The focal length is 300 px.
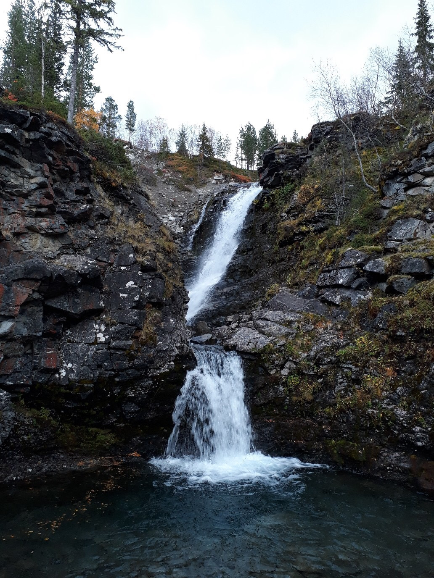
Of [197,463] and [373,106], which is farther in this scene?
[373,106]

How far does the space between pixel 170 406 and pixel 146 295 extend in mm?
4147

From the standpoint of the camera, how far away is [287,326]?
12141 mm

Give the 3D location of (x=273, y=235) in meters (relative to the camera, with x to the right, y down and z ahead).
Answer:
(3.95, -3.72, 20.55)

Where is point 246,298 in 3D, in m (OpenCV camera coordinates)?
(1.74, 0.56, 17.38)

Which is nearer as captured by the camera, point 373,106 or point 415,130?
point 415,130

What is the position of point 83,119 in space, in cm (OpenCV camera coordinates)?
(-1239, -1566, 2741)

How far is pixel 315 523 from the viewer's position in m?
6.36

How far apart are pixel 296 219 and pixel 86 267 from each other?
1350cm

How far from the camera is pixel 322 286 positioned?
13.7 meters

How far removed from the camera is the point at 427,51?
2417 cm

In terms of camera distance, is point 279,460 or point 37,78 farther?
point 37,78

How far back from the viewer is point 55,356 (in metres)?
9.22

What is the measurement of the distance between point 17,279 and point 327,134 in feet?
78.4

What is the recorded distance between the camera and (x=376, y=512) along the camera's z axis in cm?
667

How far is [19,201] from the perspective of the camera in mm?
10156

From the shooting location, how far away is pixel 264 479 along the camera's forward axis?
819 centimetres

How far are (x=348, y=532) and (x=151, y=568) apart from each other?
156 inches

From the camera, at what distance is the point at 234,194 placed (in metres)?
28.6

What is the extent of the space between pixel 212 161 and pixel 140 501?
195 ft

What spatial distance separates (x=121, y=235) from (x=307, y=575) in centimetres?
1175

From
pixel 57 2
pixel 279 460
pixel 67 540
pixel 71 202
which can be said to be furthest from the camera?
pixel 57 2

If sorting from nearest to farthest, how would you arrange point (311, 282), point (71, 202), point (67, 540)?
point (67, 540) < point (71, 202) < point (311, 282)
